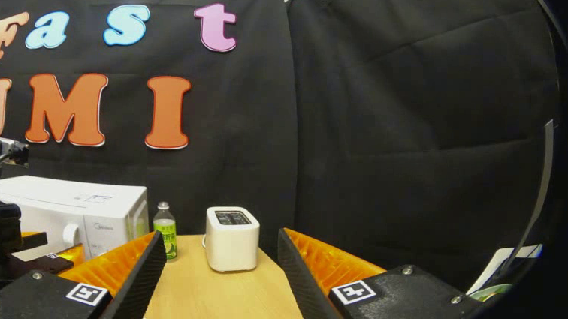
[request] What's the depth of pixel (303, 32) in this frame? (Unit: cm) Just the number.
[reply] 110.3
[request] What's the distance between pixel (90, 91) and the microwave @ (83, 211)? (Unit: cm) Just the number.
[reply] 67.9
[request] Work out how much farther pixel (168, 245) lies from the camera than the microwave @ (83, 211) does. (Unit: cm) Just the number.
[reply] 26.4
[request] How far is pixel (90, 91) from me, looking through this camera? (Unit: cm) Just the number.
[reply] 66.6
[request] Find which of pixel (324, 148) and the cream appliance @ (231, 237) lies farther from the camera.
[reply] pixel (324, 148)
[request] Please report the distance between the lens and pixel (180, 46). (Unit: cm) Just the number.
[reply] 83.7
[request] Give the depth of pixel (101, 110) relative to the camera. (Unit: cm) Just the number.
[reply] 70.4
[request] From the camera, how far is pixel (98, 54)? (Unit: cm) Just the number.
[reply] 66.7
